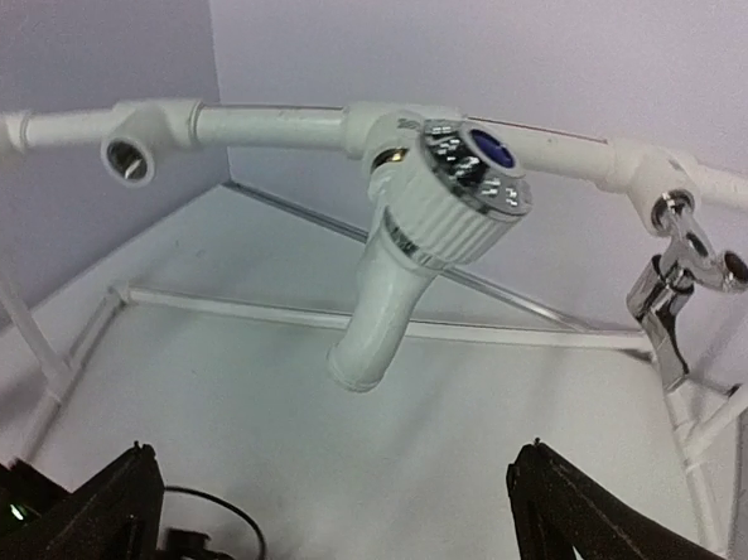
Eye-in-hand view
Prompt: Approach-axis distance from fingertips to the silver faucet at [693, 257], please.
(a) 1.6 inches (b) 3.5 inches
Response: (b) 3.5 inches

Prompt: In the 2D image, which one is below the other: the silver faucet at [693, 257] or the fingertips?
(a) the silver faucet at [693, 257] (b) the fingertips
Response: (b) the fingertips

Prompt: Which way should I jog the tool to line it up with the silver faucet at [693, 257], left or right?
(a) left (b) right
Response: (b) right

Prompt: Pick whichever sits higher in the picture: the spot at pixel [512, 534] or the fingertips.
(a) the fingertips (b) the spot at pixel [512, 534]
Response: (a) the fingertips

